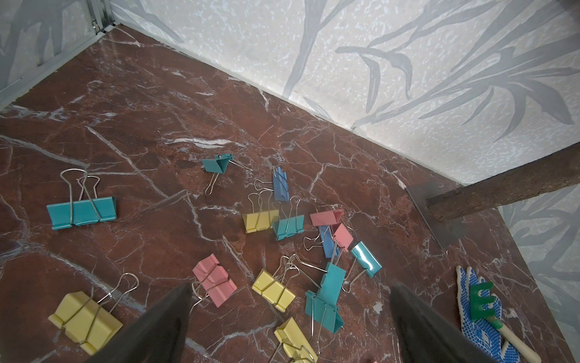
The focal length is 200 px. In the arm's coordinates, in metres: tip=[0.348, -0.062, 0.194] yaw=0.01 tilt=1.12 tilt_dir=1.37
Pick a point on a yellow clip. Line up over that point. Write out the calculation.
Yellow clip: at (266, 286)
Going straight down, the gripper lands at: (223, 317)
Gap right in the picture ~ 0.045 m
Gap up in the picture ~ 0.031 m
Picture right, in the arm's axes = (cos(yaw), sin(yaw)) = (cos(0.01), sin(0.01)) = (1.000, 0.010)
Picture up, in the arm's axes = (-sin(yaw), cos(yaw)) = (-0.010, 1.000)
Move = gap right * picture right + gap up * picture up = 0.045 * (1.000, 0.010) + 0.031 * (-0.010, 1.000) = (0.045, 0.031) m
Goal = tip + move = (0.348, -0.062) + (0.045, 0.031) = (0.393, -0.031) m
Length of the move = sqrt(0.045**2 + 0.031**2) = 0.055 m
Lined up before moving (within 0.02 m)? 0.055 >= 0.02, so no
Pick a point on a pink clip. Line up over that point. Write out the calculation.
Pink clip: at (323, 218)
Going straight down, the gripper lands at: (223, 317)
Gap right in the picture ~ 0.128 m
Gap up in the picture ~ 0.126 m
Picture right, in the arm's axes = (cos(yaw), sin(yaw)) = (cos(0.01), sin(0.01)) = (1.000, 0.010)
Picture up, in the arm's axes = (-sin(yaw), cos(yaw)) = (-0.010, 1.000)
Move = gap right * picture right + gap up * picture up = 0.128 * (1.000, 0.010) + 0.126 * (-0.010, 1.000) = (0.127, 0.127) m
Goal = tip + move = (0.348, -0.062) + (0.127, 0.127) = (0.475, 0.065) m
Length of the move = sqrt(0.127**2 + 0.127**2) = 0.180 m
Lined up before moving (within 0.02 m)? 0.180 >= 0.02, so no
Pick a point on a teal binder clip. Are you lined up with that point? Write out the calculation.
Teal binder clip: at (95, 209)
Going straight down, the gripper lands at: (223, 317)
Gap right in the picture ~ -0.156 m
Gap up in the picture ~ 0.090 m
Picture right, in the arm's axes = (cos(yaw), sin(yaw)) = (cos(0.01), sin(0.01)) = (1.000, 0.010)
Picture up, in the arm's axes = (-sin(yaw), cos(yaw)) = (-0.010, 1.000)
Move = gap right * picture right + gap up * picture up = -0.156 * (1.000, 0.010) + 0.090 * (-0.010, 1.000) = (-0.157, 0.088) m
Goal = tip + move = (0.348, -0.062) + (-0.157, 0.088) = (0.191, 0.026) m
Length of the move = sqrt((-0.157)**2 + 0.088**2) = 0.180 m
Lined up (within 0.02 m)? 0.180 >= 0.02, so no
